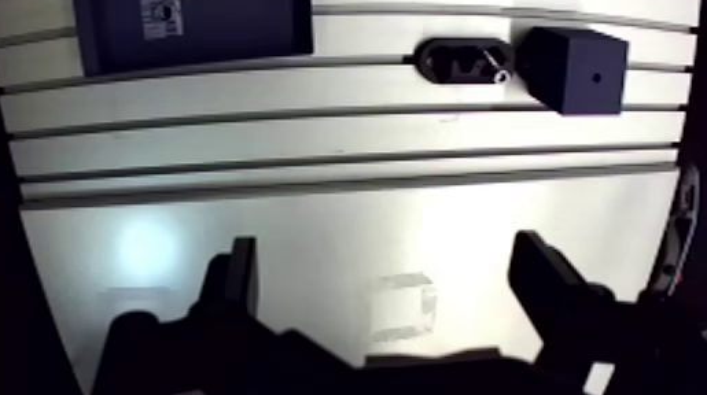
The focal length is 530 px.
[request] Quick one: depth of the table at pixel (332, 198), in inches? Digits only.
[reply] 21.0
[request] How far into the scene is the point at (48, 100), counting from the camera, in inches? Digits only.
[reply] 17.7
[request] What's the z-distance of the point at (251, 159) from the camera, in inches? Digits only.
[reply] 20.3
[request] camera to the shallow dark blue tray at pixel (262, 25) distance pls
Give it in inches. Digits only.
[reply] 17.9
